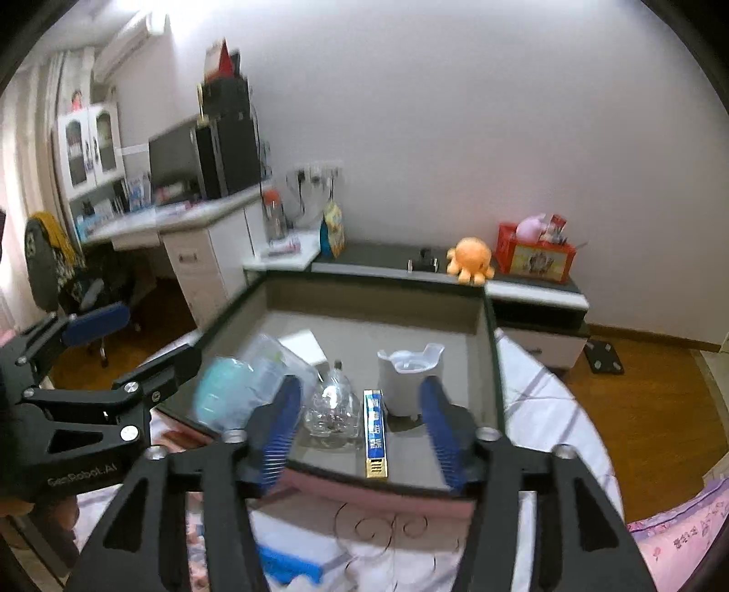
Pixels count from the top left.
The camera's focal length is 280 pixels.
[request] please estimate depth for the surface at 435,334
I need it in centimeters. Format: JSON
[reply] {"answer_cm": 31.3}
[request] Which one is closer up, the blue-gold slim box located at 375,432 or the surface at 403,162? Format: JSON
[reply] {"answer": "blue-gold slim box located at 375,432"}
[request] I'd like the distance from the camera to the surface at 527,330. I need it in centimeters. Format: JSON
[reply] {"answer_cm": 94.8}
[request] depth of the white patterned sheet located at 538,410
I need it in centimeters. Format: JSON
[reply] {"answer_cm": 21.5}
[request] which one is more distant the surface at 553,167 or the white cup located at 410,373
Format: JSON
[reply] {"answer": "surface at 553,167"}
